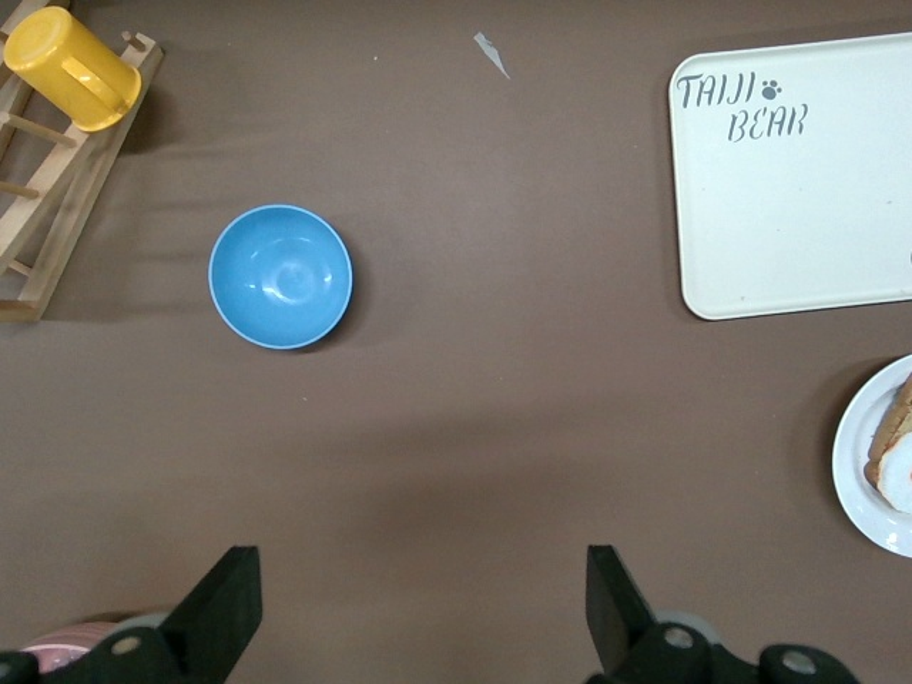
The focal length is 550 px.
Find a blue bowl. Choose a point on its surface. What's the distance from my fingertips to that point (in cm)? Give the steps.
Where the fingertips would meet: pixel (425, 556), depth ≈ 16.4 cm
Blue bowl: pixel (280, 267), depth ≈ 55.3 cm
Forward = object depth - fingertip depth = 55.3 - 16.4 = 38.9 cm
Right of the fingertips ≈ -17.1 cm
Down from the fingertips ≈ -14.4 cm
Straight-line distance = √(forward² + right² + down²) = √(38.9² + (-17.1)² + (-14.4)²) = 44.9 cm
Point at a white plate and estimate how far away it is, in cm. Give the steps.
Pixel: (793, 134)
Edge pixels: (788, 45), (806, 310)
Apparent size = √((806 - 788)² + (310 - 45)²) = 266 px
True size ≈ 26.6 cm
Distance = focal length · true size / apparent size = 550 · 26.6 / 266 = 55.0 cm
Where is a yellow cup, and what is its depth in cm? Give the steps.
Pixel: (52, 50)
Edge pixels: (47, 98), (97, 38)
Apparent size = √((97 - 47)² + (98 - 38)²) = 78 px
True size ≈ 6.6 cm
Distance = focal length · true size / apparent size = 550 · 6.6 / 78 = 46.5 cm
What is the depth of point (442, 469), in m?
0.587
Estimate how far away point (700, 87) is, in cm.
55.3
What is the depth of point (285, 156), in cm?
55.7
